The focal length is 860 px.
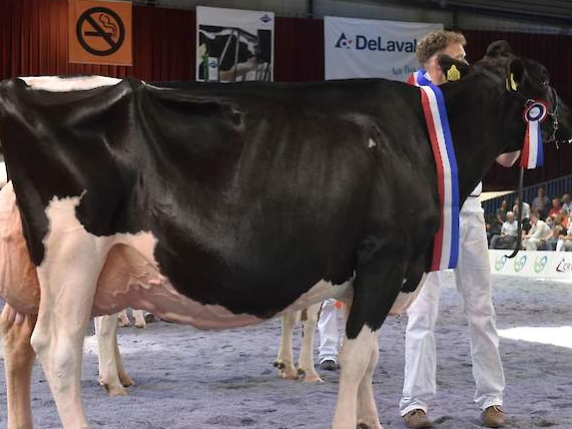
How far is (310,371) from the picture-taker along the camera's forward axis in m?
5.56

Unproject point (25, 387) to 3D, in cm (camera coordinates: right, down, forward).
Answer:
(-112, 75, 372)

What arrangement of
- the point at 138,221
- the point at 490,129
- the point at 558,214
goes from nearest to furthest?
the point at 138,221, the point at 490,129, the point at 558,214

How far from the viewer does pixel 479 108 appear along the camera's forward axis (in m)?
4.08

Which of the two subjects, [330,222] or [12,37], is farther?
[12,37]

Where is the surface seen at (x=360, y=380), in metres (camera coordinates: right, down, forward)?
(0.34, 0.74, 3.85)

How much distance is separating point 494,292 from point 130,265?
35.2ft

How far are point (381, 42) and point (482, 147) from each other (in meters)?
19.3

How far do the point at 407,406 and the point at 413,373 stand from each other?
6.9 inches

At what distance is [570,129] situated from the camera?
4400mm

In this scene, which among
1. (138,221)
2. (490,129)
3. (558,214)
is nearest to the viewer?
(138,221)

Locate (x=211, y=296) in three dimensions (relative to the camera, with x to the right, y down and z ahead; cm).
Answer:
(-30, 33, 342)

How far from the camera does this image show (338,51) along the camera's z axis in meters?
22.9

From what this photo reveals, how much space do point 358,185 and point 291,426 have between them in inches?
54.3

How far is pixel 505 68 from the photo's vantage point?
13.6 feet

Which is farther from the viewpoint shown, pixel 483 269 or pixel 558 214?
pixel 558 214

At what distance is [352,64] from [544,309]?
13407mm

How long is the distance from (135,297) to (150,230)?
33 cm

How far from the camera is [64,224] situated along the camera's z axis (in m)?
3.32

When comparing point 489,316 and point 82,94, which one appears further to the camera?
point 489,316

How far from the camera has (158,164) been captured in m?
3.37

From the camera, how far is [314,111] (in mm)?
3686

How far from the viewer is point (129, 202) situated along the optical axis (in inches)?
132
